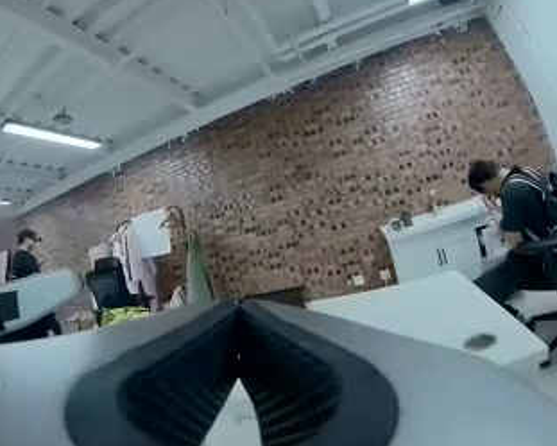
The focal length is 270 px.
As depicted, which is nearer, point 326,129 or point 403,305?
point 403,305

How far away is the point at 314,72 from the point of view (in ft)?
8.063

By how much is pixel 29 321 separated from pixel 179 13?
235.2 centimetres

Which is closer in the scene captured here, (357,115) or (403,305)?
(403,305)

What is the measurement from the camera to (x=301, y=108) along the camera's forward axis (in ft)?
8.438

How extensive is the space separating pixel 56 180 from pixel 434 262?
5492mm

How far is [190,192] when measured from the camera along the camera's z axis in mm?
3020

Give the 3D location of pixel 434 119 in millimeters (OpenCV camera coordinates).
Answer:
(1451, -888, 2220)

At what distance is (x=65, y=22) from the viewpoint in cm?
125.0

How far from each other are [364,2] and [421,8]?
24.83 inches

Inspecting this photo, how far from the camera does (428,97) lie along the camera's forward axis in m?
2.210

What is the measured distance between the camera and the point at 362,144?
7.972ft

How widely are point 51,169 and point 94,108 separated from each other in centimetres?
225.5

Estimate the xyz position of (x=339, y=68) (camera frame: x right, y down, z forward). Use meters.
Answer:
(0.651, -1.514, 2.428)

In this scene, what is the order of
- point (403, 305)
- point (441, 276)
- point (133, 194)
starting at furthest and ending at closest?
point (133, 194) > point (441, 276) > point (403, 305)

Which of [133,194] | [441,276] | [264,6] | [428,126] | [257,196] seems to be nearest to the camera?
[441,276]

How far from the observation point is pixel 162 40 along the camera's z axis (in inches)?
73.77

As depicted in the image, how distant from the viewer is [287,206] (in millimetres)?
2688

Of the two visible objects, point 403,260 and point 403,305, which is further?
point 403,260

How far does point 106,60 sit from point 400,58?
8.861 feet

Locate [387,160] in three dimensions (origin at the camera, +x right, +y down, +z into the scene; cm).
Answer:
(100.7, -54.3, 237.5)

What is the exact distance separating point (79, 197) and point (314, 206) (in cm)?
372.7

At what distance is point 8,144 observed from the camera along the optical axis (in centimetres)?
250.7
